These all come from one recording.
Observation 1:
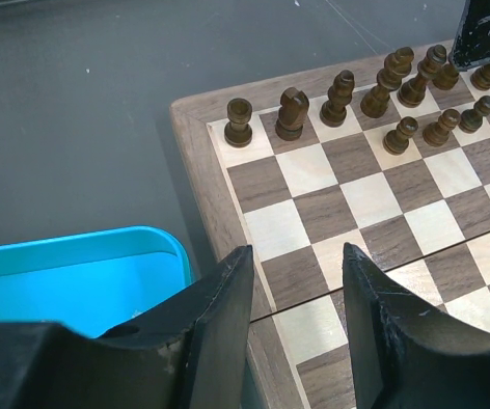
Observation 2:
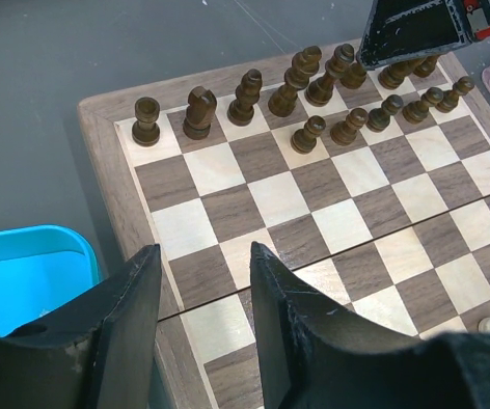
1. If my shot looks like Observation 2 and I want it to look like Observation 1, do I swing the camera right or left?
left
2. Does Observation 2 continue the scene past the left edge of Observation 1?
no
